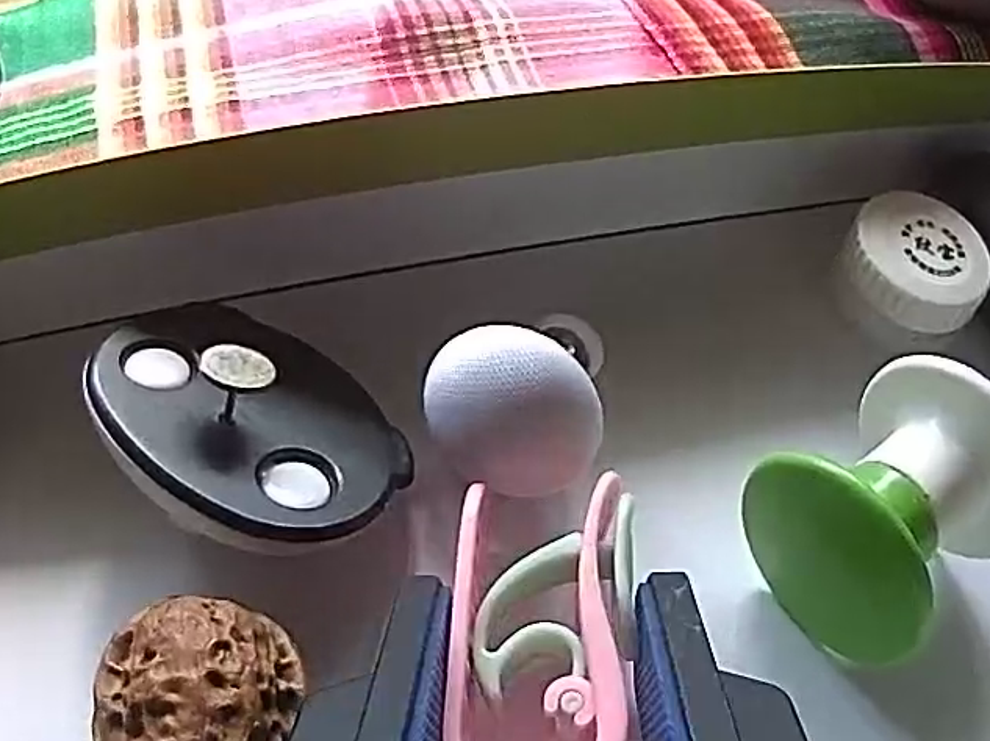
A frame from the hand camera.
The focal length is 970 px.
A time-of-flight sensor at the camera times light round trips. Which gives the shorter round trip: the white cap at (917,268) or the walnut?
the walnut

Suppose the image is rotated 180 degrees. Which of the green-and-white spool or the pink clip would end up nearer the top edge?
the pink clip

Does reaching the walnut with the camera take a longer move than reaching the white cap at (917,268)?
no

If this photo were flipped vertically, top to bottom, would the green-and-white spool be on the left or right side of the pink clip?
right

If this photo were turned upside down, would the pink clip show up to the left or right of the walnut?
left

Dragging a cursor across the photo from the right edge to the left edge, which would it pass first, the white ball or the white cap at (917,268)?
the white cap

